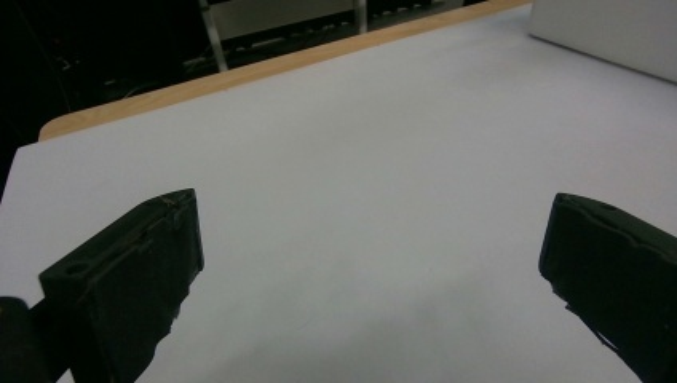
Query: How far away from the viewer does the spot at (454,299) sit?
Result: 185 mm
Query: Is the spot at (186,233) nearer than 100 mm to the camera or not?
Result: Yes
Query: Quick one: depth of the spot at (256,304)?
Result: 191 mm
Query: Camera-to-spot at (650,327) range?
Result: 64 mm
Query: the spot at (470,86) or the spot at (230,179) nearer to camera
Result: The spot at (230,179)
